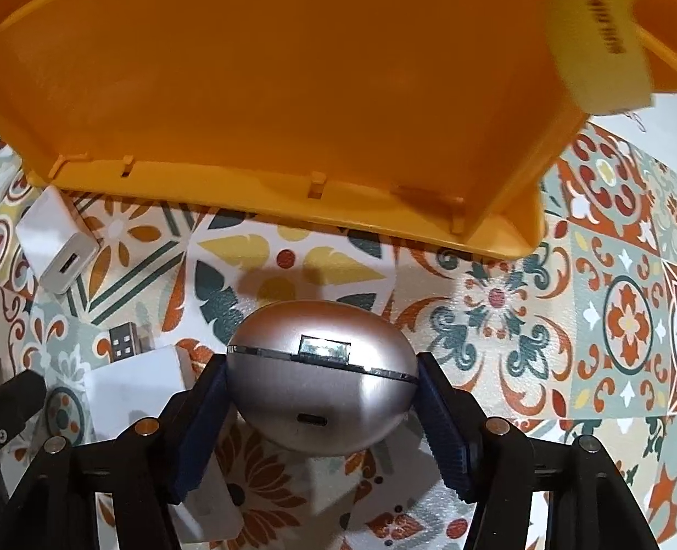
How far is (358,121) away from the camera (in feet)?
0.310

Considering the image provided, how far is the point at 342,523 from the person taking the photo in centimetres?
10.5

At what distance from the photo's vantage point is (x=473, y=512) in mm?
105

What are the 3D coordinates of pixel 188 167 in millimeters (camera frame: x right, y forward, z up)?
(-66, 135, 48)

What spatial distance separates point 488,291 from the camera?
136 mm

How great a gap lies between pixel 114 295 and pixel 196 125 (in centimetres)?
8.6

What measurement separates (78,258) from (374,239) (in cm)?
14.2

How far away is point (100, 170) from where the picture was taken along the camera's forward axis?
0.136 m

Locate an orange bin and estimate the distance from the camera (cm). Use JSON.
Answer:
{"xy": [295, 77], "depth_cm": 7.9}

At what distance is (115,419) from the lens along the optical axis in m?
0.099

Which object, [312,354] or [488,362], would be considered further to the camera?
[488,362]

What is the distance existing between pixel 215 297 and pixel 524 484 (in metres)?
0.125

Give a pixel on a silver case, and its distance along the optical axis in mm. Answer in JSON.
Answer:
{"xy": [322, 385], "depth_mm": 95}

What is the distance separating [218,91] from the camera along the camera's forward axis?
0.088 meters

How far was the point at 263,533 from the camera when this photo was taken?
4.01 inches

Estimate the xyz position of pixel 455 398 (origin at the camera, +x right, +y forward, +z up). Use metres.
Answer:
(0.034, 0.089, -0.035)

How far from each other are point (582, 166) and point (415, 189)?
0.135m
